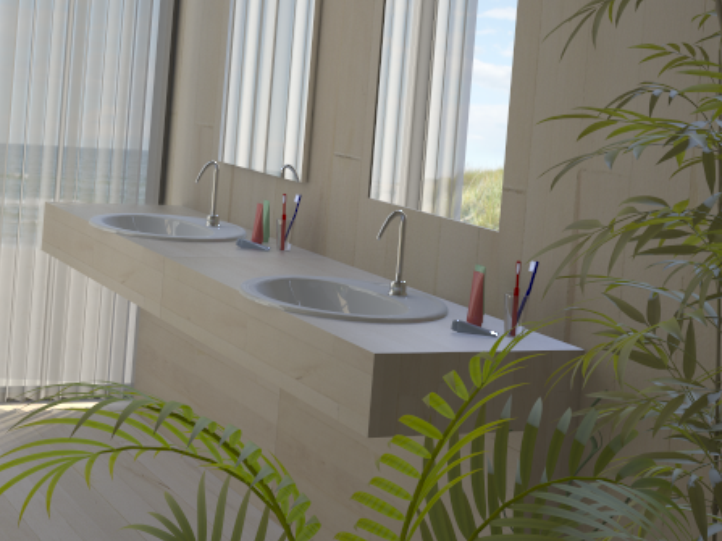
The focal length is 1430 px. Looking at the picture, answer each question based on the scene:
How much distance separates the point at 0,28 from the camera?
499cm

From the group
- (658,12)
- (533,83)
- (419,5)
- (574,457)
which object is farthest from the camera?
(419,5)

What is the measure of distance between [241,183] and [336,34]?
801 millimetres

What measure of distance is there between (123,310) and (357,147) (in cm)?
159

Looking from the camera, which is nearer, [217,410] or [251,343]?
[251,343]

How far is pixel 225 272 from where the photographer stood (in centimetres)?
387

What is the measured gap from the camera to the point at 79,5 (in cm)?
512

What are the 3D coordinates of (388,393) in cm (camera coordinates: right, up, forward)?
(5, -25, 304)

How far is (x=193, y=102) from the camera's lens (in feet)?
17.2

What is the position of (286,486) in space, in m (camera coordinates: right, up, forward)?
(-0.08, -0.24, 1.64)

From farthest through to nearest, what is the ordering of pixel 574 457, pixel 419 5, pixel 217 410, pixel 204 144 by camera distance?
pixel 204 144, pixel 217 410, pixel 419 5, pixel 574 457

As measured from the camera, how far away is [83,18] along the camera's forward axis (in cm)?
511

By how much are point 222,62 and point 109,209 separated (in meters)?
0.66

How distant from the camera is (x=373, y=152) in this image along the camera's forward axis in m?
4.09

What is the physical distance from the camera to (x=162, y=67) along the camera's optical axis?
5282 millimetres

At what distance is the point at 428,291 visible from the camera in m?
3.83

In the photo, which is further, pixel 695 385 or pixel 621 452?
pixel 621 452

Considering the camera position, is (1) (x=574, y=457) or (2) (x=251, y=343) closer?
(1) (x=574, y=457)

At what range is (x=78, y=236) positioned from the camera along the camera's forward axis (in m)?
4.74

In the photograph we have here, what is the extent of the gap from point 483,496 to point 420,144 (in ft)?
7.10

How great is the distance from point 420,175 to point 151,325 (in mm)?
1712

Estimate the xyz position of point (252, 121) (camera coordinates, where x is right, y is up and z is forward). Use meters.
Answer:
(-0.36, 0.49, 4.74)

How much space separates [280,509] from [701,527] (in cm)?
60
